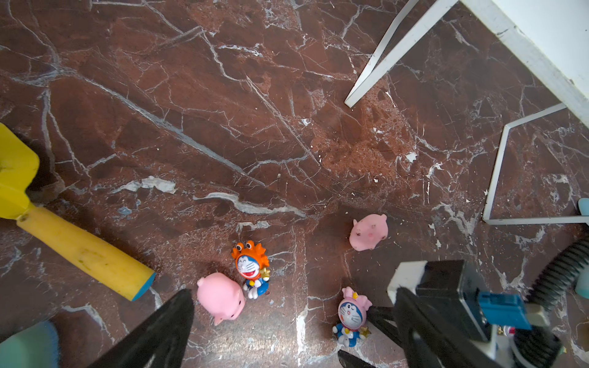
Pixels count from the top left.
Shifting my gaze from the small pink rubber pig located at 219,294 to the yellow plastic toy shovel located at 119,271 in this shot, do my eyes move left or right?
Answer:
left
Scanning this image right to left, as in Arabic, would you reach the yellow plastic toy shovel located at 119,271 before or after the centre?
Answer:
after
